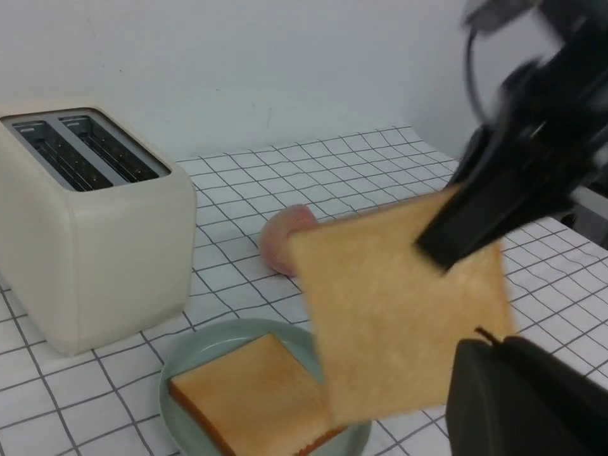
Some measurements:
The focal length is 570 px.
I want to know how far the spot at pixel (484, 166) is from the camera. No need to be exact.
32 cm.
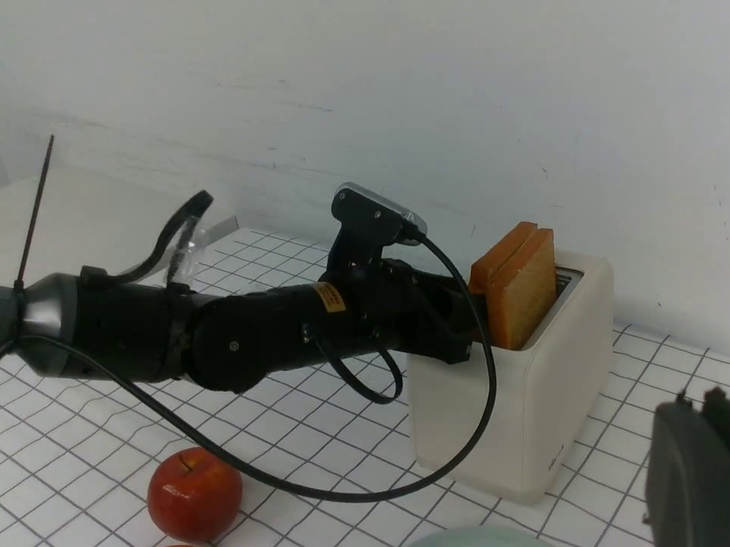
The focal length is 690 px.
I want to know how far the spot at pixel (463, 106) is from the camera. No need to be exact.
85 cm.
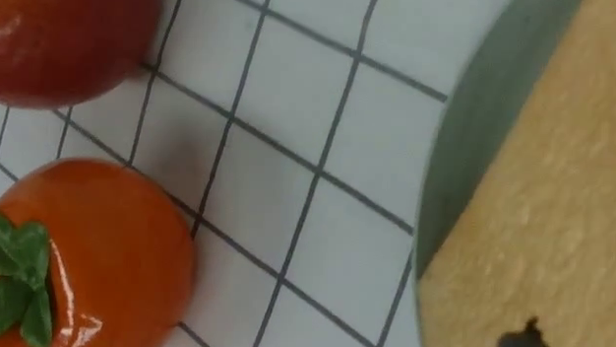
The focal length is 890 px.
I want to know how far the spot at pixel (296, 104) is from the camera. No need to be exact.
32 cm.
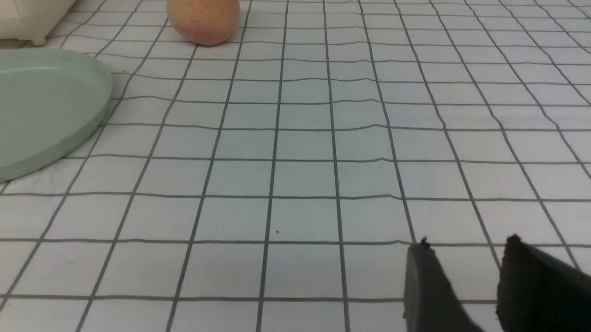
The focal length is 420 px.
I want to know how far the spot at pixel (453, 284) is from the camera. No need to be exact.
24 cm.
